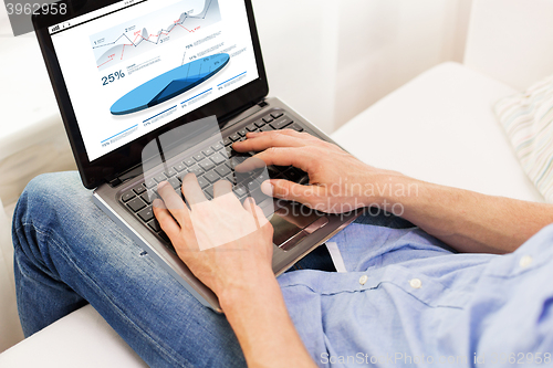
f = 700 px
how big is the laptop keyboard lengthwise
(in centimetres)
29.2
Not the pixel distance, the real one: how far is the laptop keyboard @ x=212, y=172 from the blue denim jeans @ x=116, y=279? (in centimetres)
21.4
